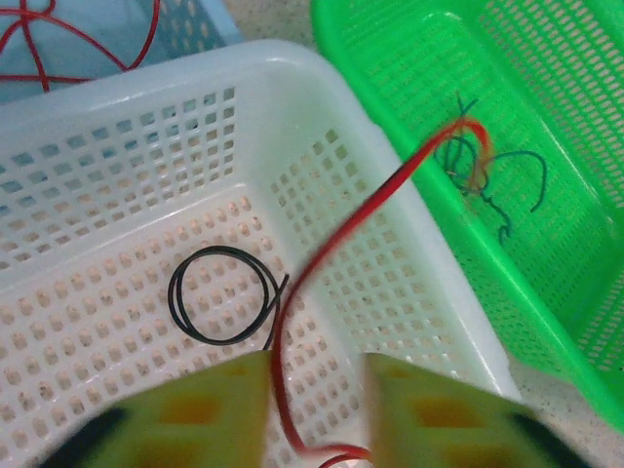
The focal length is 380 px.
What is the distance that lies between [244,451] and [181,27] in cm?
24.4

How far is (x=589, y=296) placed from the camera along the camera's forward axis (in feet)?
1.154

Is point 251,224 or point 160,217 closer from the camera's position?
point 160,217

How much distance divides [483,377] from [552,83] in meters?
0.306

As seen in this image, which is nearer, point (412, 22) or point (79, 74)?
point (79, 74)

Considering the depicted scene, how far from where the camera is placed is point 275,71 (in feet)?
0.617

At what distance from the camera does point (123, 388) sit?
0.220 metres

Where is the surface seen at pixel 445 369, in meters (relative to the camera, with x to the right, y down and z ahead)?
(0.073, 0.074, 0.207)

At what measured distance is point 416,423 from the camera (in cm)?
6.2

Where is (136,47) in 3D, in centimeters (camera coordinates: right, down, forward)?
(-12.3, -13.1, 26.4)

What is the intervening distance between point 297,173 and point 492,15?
27.5cm

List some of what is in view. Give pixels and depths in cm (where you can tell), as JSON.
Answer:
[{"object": "green basket", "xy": [586, 322], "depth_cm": 33.5}, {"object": "dark green cables", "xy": [487, 181]}]

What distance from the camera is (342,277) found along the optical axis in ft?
0.791

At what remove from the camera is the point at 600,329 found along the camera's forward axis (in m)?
0.322

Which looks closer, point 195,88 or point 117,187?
point 195,88

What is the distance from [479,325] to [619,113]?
284 millimetres

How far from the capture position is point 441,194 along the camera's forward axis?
0.209 meters

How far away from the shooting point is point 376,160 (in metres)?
0.191
